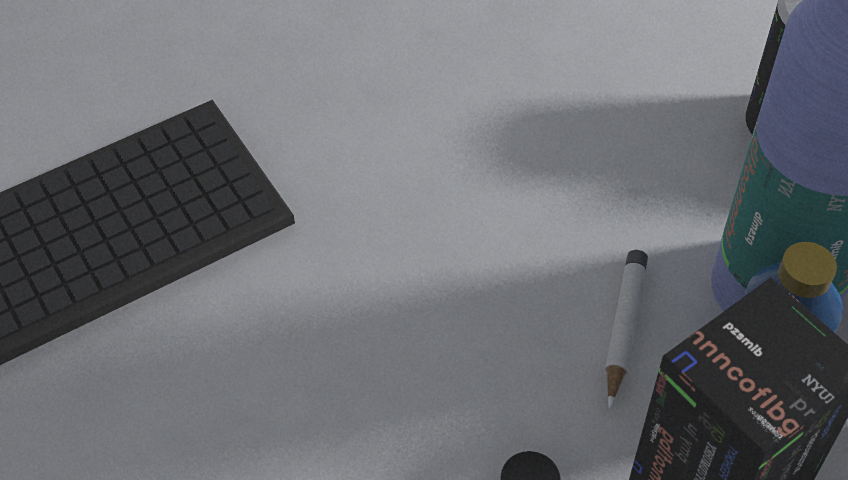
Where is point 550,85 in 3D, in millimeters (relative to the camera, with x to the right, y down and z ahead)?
(98, -120, 981)

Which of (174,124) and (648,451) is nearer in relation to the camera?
(648,451)

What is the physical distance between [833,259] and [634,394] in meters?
0.164

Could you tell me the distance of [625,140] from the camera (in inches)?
37.28

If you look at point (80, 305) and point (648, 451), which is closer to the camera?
point (648, 451)

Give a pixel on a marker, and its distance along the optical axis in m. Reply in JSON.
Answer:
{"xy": [625, 321], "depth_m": 0.835}

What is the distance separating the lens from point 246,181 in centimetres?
90.5

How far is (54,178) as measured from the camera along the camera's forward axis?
0.909 meters

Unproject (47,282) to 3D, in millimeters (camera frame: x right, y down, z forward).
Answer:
(-254, 29, 855)

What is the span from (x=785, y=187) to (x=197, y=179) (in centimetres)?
41.1

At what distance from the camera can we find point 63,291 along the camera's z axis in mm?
850

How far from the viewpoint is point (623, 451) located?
0.795 meters

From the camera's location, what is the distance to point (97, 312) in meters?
0.851

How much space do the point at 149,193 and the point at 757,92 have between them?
0.443 meters

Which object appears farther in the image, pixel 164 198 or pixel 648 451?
pixel 164 198

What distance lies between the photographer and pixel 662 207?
0.909 m

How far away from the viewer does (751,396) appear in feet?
1.883

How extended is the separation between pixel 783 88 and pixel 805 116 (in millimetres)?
20
